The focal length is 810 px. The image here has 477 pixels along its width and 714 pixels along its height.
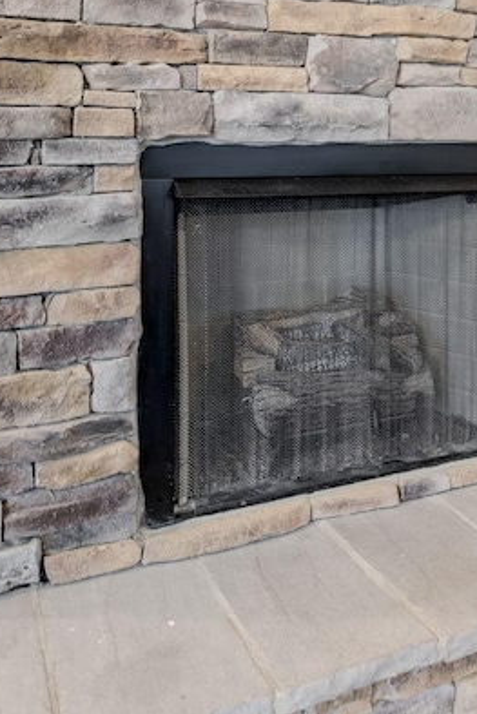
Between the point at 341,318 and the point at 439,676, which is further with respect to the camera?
the point at 341,318

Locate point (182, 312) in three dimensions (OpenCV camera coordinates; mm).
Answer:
(-97, -87, 1456)

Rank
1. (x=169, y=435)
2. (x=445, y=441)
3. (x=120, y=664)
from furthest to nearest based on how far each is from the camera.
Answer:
(x=445, y=441) → (x=169, y=435) → (x=120, y=664)

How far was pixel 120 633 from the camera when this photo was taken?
4.28ft

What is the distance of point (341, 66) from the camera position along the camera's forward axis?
141cm

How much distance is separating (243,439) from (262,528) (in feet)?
0.50

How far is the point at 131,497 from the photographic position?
1.43m

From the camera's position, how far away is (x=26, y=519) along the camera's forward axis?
137cm

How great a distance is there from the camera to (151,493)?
4.79ft

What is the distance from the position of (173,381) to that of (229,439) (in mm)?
174

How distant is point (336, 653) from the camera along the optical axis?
124 centimetres

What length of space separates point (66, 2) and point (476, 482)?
1.23 metres

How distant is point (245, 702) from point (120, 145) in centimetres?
80

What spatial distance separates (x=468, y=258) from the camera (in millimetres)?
1723

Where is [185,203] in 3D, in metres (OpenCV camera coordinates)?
(-0.09, -0.27, 1.41)

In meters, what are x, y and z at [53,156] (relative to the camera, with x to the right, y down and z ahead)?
(-0.29, -0.32, 1.25)

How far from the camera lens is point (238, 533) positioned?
59.9 inches

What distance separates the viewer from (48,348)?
132 cm

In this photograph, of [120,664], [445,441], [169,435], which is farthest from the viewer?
[445,441]

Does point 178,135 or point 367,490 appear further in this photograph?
point 367,490

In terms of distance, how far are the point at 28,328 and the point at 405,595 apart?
0.72 metres

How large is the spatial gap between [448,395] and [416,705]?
608 millimetres
